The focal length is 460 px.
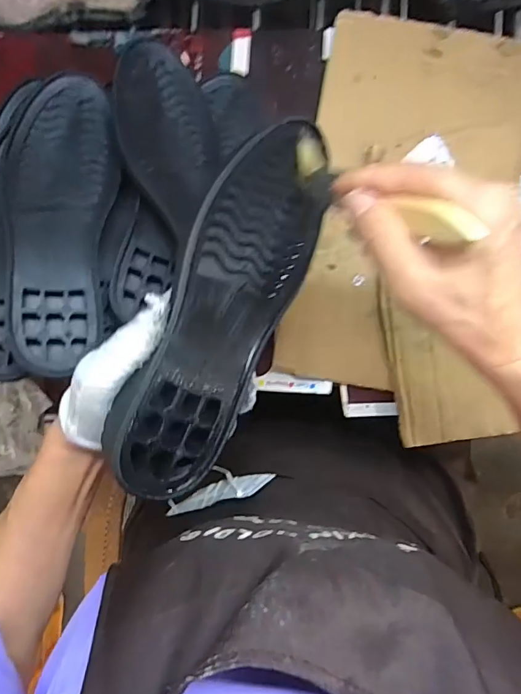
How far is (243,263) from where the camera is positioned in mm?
274

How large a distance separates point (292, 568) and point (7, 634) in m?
0.217

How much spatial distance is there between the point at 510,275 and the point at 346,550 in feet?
0.515

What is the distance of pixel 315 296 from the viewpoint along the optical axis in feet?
1.328

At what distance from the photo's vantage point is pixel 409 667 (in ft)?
0.648

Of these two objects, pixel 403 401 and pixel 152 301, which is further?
pixel 403 401

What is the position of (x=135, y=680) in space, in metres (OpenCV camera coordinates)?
(-0.053, 0.143, 0.188)

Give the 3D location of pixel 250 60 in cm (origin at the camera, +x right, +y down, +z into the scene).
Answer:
(-1.0, -26.2, 43.1)

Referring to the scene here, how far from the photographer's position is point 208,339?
26.0 cm

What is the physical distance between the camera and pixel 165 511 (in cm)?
40.8

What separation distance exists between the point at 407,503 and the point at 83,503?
285mm

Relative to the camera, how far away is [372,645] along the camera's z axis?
0.199m

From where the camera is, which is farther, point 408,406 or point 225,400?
point 408,406

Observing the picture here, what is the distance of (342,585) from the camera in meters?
0.208

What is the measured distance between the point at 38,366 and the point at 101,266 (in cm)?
9.1

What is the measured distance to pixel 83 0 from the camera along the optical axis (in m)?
0.446

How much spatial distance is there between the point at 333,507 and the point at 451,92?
1.200ft

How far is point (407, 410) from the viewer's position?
15.86 inches

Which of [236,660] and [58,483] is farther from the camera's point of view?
[58,483]

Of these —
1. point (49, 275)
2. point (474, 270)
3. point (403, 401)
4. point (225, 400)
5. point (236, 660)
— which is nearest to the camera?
point (236, 660)

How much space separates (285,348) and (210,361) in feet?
0.503

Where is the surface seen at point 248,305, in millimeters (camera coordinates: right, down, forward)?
(-8, -24, 276)

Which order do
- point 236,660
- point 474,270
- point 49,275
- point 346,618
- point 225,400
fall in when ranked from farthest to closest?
point 49,275 > point 225,400 > point 474,270 > point 346,618 > point 236,660
